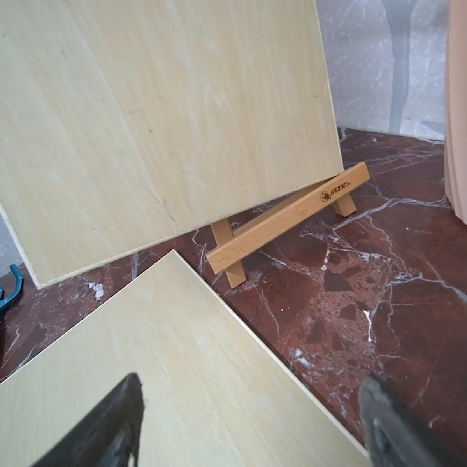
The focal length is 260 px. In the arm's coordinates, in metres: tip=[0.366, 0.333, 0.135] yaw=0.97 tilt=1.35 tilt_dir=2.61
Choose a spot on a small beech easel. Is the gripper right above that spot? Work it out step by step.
Small beech easel: at (288, 218)
Going straight down, the gripper lands: below the picture
Error right in the picture ≈ 0.019 m
Error up in the picture ≈ 0.176 m
Picture right, in the arm's axes = (cos(yaw), sin(yaw)) = (cos(0.97), sin(0.97)) = (0.565, 0.825)
Picture up, in the arm's axes = (-sin(yaw), cos(yaw)) = (-0.825, 0.565)
Move = error right · picture right + error up · picture up = 0.019 · (0.565, 0.825) + 0.176 · (-0.825, 0.565) = (-0.134, 0.115) m
Target = tip + move = (0.366, 0.333) + (-0.134, 0.115) = (0.232, 0.448) m
Distance to move = √((-0.134)² + 0.115²) = 0.177 m
Lined up (within 0.02 m)? 0.177 ≥ 0.02, so no
